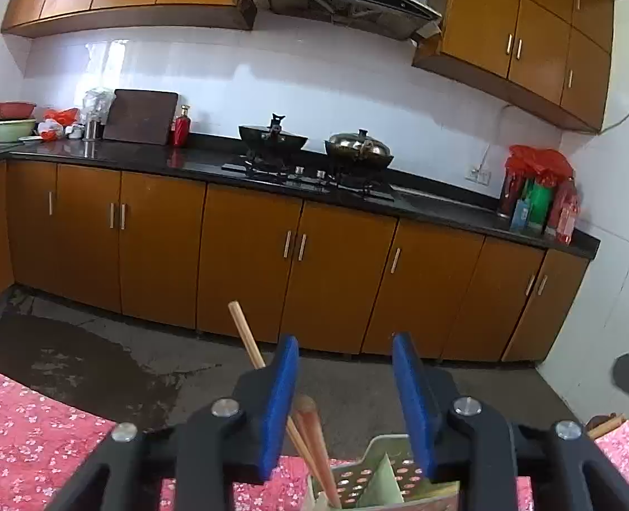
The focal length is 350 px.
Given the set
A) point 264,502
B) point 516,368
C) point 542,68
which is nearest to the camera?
point 264,502

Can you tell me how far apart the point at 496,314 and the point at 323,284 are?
0.877 m

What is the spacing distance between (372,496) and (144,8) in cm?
188.3

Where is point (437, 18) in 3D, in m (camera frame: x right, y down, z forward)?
(0.502, -1.028, 1.154)

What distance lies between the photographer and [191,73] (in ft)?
5.218

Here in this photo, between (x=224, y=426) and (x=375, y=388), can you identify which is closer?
(x=224, y=426)

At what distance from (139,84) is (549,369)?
288.7 centimetres

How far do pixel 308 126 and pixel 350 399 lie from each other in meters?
1.344

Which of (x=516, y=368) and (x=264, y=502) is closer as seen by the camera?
(x=264, y=502)

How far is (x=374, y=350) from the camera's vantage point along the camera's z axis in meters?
1.552

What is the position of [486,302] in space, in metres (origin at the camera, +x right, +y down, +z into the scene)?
(0.812, 0.224, 1.479)

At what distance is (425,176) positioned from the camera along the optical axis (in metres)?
1.826

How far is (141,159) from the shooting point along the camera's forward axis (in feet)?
4.242

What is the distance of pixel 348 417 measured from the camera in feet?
4.078

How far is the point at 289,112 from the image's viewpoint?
1690 millimetres

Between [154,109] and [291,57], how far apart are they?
78.3 centimetres

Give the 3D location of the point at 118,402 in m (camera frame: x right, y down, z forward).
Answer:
(-0.740, 0.533, 1.040)

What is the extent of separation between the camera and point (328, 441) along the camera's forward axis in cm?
111.0

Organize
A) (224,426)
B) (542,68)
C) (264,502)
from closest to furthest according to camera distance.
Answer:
(224,426), (264,502), (542,68)

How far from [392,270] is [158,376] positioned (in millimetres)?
1063

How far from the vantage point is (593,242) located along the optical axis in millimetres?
1413

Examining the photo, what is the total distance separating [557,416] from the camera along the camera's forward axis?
1.304m

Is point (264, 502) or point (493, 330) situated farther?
point (493, 330)
